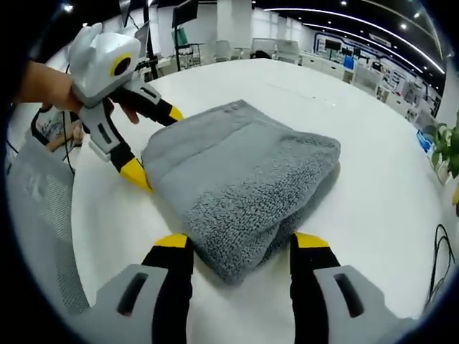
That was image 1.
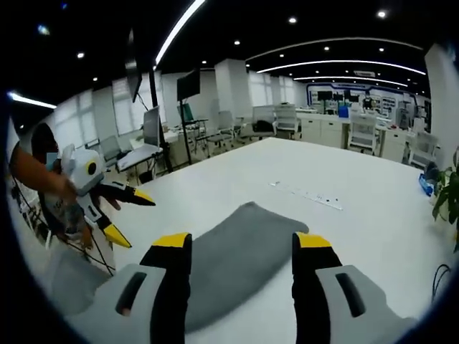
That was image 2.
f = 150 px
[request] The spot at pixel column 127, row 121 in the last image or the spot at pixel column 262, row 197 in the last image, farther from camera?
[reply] spot at pixel column 127, row 121 in the last image
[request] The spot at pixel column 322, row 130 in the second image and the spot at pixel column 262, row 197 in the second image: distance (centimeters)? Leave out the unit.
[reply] 246.7
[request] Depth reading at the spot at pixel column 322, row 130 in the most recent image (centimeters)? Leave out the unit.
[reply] 234.6
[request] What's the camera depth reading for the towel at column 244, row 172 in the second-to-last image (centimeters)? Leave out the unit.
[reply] 13.1
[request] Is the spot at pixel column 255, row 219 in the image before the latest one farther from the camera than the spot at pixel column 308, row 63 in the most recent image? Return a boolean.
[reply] false
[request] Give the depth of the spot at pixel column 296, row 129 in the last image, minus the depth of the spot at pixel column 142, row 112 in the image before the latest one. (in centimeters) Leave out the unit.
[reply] 252.4
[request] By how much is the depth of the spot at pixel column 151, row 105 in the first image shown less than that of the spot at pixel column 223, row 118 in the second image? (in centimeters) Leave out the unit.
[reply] 343.1
